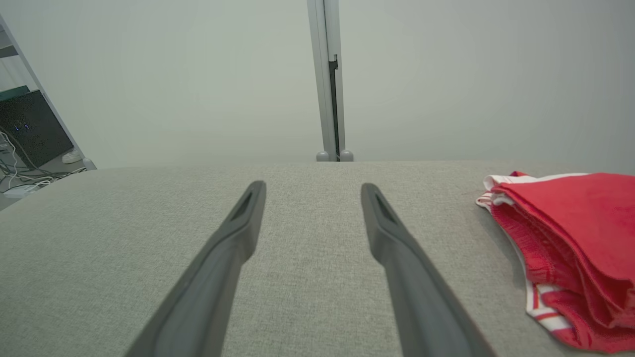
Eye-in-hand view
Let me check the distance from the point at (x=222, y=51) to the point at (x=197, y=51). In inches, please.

About 2.9 in.

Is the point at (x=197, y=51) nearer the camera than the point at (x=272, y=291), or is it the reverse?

The point at (x=272, y=291).

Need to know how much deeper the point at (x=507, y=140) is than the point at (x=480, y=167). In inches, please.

About 9.6 in.

